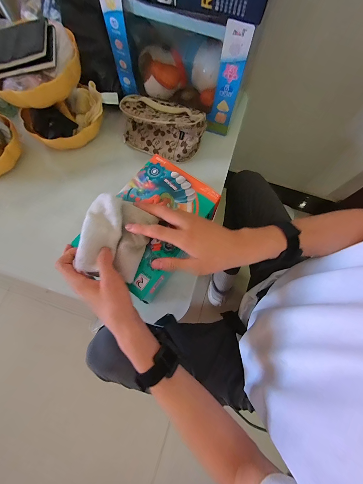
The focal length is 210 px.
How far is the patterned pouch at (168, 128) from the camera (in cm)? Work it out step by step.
Edge pixels: (119, 104), (205, 130)
True span ≈ 21.6 cm
Apparent span = √((205 - 119)² + (130 - 104)²) = 90 px
Distance = focal length · true span / apparent span = 210 · 21.6 / 90 = 50.4 cm
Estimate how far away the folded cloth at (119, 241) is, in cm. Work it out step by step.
Edge pixels: (129, 202), (95, 279)
True span ≈ 12.0 cm
Apparent span = √((129 - 95)² + (279 - 202)²) = 84 px
Distance = focal length · true span / apparent span = 210 · 12.0 / 84 = 30.0 cm
